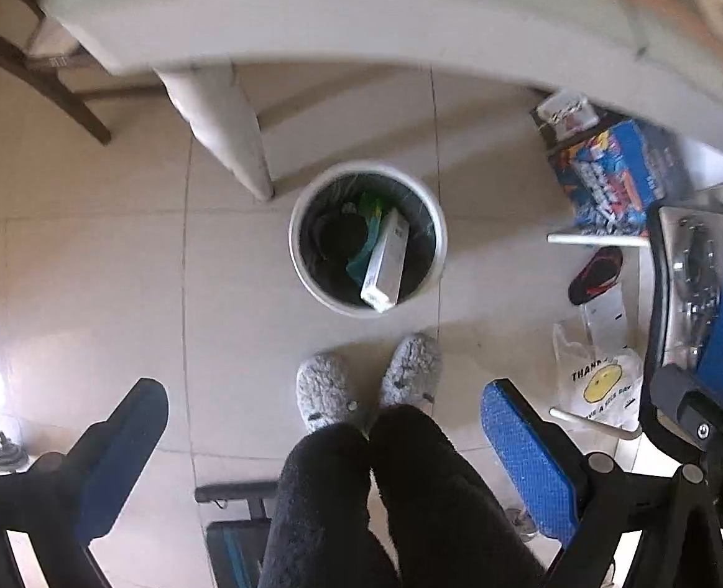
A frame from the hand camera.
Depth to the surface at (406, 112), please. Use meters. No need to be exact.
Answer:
Its depth is about 0.85 meters.
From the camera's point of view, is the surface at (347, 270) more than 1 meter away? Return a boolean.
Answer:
False
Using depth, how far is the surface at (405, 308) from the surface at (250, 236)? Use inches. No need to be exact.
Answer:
About 15 inches apart.
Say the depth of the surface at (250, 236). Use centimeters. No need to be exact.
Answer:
82 centimeters.
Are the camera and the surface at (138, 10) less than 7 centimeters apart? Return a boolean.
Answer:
False
